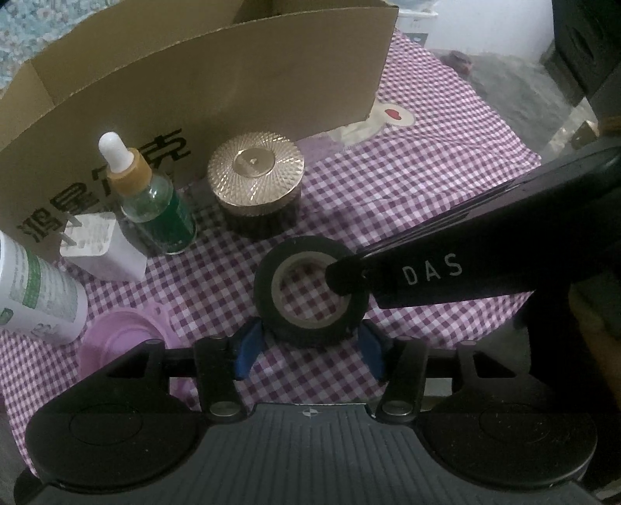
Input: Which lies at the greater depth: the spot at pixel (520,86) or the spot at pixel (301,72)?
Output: spot at pixel (520,86)
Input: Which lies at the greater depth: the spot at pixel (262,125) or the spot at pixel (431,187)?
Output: spot at pixel (431,187)
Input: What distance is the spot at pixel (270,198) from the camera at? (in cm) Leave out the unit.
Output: 14.4
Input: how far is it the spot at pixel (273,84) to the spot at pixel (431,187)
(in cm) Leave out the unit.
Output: 13.5
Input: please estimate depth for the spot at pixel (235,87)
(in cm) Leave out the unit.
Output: 13.5
